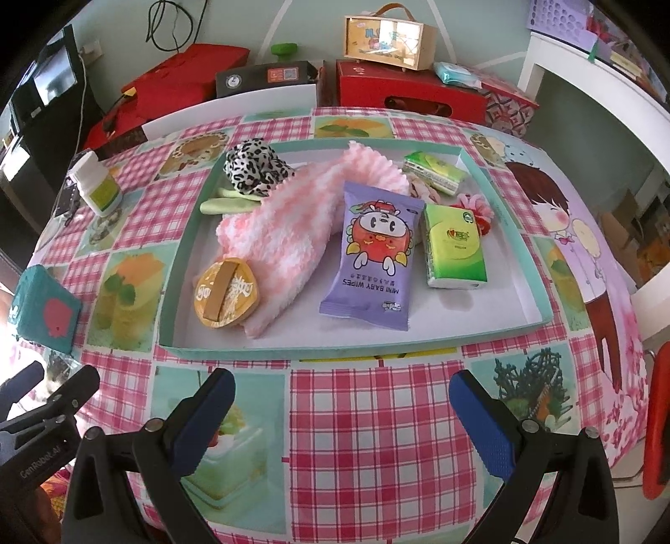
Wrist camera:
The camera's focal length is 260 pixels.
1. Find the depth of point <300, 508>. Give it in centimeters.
Approximately 12 centimeters.
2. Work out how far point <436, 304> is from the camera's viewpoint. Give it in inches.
Approximately 7 inches.
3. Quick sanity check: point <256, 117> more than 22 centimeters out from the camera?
Yes
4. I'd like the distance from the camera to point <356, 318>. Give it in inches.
It's about 7 inches away.
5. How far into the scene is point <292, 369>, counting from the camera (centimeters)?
I'd say 17 centimeters.
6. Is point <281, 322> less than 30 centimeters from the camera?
Yes
